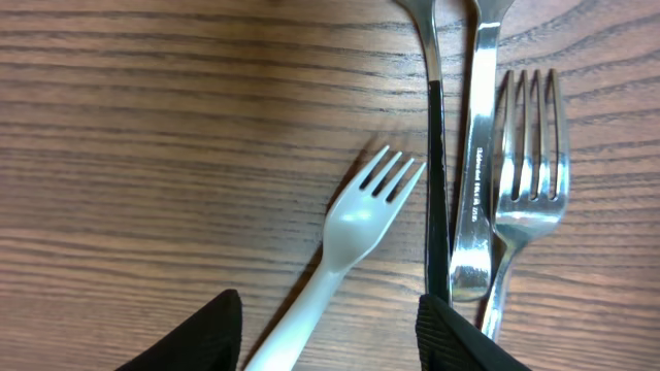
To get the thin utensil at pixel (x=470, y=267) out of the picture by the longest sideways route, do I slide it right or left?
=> left
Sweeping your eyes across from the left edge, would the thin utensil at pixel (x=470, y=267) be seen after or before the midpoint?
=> after
